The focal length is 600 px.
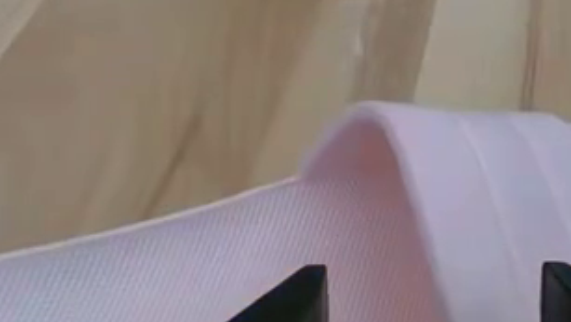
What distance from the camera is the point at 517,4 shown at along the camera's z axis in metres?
0.257

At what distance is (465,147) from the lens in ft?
0.488

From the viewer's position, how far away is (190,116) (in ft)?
0.699

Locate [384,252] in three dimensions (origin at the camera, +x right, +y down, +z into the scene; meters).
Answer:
(0.032, 0.029, 0.187)

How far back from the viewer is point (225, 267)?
184 mm

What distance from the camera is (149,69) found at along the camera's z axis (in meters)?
0.223

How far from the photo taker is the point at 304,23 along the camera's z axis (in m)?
0.240

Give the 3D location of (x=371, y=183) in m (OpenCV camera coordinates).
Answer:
(0.028, 0.007, 0.193)

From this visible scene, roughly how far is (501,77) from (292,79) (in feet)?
0.276

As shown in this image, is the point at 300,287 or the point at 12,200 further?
the point at 12,200

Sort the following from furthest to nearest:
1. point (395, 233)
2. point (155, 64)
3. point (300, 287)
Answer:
point (155, 64) → point (395, 233) → point (300, 287)

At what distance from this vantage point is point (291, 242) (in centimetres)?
18.8

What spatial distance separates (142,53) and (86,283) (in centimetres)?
8.8

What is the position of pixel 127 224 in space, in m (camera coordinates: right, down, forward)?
(-0.047, 0.019, 0.190)

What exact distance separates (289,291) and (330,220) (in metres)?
0.101

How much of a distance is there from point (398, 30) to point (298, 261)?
110 mm

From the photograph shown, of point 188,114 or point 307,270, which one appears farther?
point 188,114

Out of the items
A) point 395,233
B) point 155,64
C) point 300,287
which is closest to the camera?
point 300,287

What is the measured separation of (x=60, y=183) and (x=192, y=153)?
4.1 centimetres

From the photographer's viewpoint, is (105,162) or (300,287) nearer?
(300,287)

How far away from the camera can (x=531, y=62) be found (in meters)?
0.239

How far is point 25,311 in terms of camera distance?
173mm

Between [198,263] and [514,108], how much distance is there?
0.436 ft
